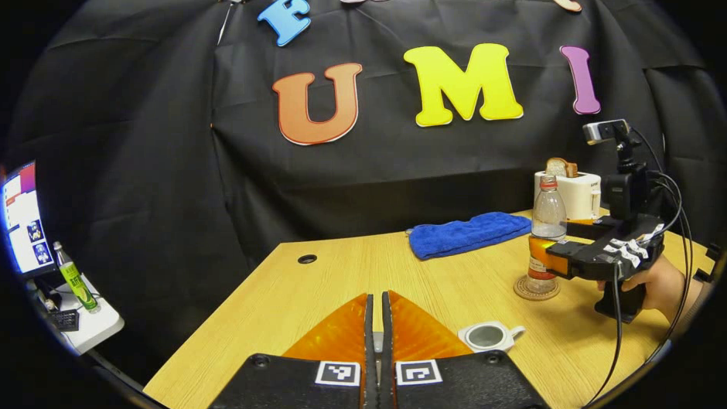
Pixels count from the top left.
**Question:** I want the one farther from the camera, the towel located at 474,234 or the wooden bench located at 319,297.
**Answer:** Of the towel located at 474,234 and the wooden bench located at 319,297, the one with the larger depth is the towel.

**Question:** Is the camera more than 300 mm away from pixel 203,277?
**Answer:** Yes

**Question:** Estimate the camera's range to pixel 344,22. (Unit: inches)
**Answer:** Measured from the camera, pixel 344,22 is 25.0 in away.

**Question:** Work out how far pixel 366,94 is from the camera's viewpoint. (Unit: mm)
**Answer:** Seen from the camera, pixel 366,94 lies at a depth of 678 mm.

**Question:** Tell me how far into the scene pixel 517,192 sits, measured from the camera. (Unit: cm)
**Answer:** From where the picture was taken, pixel 517,192 is about 65.8 cm away.

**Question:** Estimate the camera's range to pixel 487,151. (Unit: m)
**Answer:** The camera is separated from pixel 487,151 by 0.639 m.

